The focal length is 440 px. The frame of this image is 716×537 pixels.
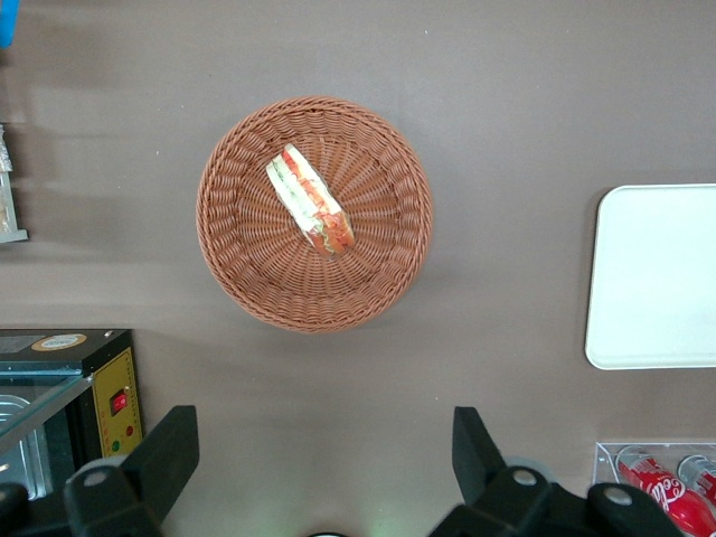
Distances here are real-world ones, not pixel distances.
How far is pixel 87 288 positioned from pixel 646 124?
0.796 metres

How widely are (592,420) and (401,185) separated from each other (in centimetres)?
46.5

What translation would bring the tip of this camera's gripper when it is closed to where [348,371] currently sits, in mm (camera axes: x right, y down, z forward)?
(-6, 92, 478)

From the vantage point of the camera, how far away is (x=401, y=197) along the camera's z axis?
0.567 m

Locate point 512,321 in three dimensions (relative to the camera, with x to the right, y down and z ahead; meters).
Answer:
(0.219, 0.068, 0.626)

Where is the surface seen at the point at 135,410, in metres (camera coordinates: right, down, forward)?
(-0.327, 0.197, 0.626)

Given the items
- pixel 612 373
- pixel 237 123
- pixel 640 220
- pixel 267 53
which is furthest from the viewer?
pixel 612 373

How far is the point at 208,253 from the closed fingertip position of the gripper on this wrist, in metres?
0.430

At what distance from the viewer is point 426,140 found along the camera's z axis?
0.572 meters

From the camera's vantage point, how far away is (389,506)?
27.21 inches

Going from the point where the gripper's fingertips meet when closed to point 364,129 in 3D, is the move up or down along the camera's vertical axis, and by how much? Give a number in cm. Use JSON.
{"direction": "up", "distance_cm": 23.1}

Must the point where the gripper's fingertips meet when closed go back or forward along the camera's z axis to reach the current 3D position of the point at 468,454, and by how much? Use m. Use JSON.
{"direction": "back", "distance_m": 0.039}

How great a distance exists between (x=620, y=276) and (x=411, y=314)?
0.300 metres

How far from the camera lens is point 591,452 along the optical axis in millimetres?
671

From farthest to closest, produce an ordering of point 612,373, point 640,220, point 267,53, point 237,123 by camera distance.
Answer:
point 612,373 → point 640,220 → point 267,53 → point 237,123

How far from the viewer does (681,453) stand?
0.671m

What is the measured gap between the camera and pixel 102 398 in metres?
0.543

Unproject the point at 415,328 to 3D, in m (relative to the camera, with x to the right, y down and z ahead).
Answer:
(0.079, 0.078, 0.628)

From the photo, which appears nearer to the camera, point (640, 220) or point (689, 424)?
point (640, 220)

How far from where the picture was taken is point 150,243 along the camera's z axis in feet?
1.969

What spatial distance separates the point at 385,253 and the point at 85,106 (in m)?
0.437

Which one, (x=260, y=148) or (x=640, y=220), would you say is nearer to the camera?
(x=260, y=148)

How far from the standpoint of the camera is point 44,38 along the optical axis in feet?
1.791

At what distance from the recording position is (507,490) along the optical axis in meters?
0.099

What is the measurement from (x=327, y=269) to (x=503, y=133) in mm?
296

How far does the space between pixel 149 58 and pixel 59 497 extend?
23.19 inches

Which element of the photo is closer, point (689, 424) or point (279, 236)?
point (279, 236)
